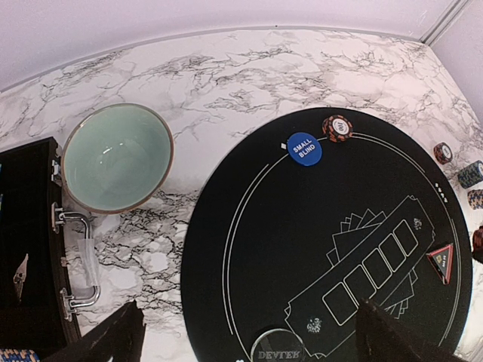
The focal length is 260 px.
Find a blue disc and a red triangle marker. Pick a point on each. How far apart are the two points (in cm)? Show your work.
Blue disc: at (304, 147), depth ≈ 32.8 cm
Red triangle marker: at (440, 258), depth ≈ 30.6 cm
Difference in the image plane ≈ 27.7 cm
Depth difference = 32.8 - 30.6 = 2.2 cm
Straight-line distance = sqrt(difference in the image plane^2 + depth difference^2) = sqrt(27.7^2 + 2.2^2) = 27.8 cm
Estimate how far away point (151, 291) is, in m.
0.24
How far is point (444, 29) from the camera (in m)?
0.51
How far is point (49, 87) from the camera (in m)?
0.30
